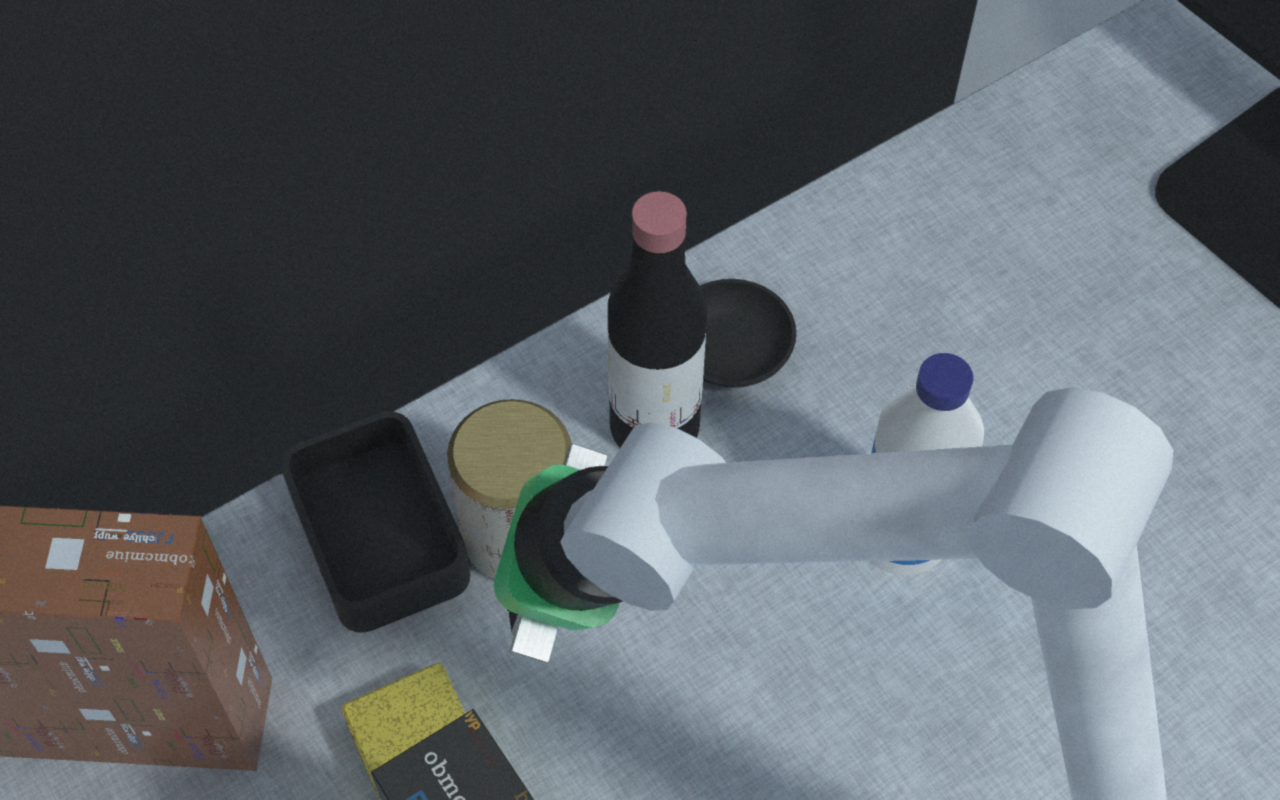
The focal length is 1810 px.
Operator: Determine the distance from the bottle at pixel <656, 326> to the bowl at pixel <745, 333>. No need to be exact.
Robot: 0.19 metres
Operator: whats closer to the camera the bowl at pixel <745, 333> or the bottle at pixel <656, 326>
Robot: the bottle
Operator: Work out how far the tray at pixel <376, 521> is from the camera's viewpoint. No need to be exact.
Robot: 1.16 metres
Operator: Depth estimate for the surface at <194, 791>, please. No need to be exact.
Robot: 1.07 metres
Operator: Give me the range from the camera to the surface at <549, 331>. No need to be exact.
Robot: 1.24 metres
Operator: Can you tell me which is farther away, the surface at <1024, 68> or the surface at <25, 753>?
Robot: the surface at <1024, 68>
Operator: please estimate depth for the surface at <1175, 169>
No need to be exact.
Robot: 1.30 metres
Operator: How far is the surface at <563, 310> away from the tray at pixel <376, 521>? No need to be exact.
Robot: 0.82 metres
